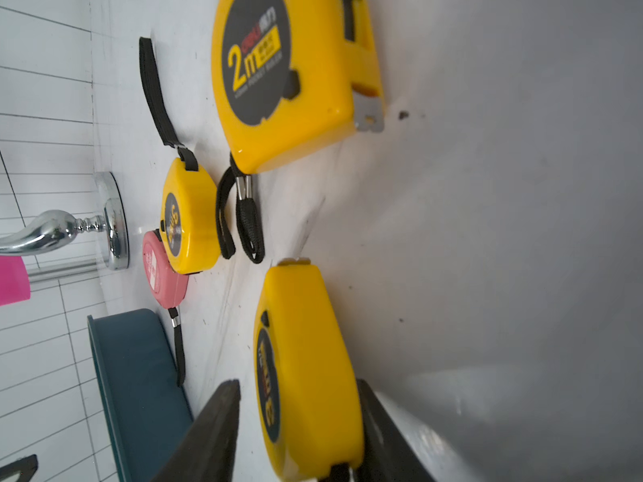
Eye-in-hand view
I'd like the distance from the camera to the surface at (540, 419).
0.069 m.
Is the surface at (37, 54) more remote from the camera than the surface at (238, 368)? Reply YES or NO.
YES.
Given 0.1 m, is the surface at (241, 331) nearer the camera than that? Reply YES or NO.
NO.
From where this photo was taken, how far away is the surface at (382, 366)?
0.097 m.
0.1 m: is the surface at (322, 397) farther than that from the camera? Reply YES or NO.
NO.
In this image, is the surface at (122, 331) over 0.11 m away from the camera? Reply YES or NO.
YES.
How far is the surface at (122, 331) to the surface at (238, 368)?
0.173 m.
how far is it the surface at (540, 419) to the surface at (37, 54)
0.603 m.
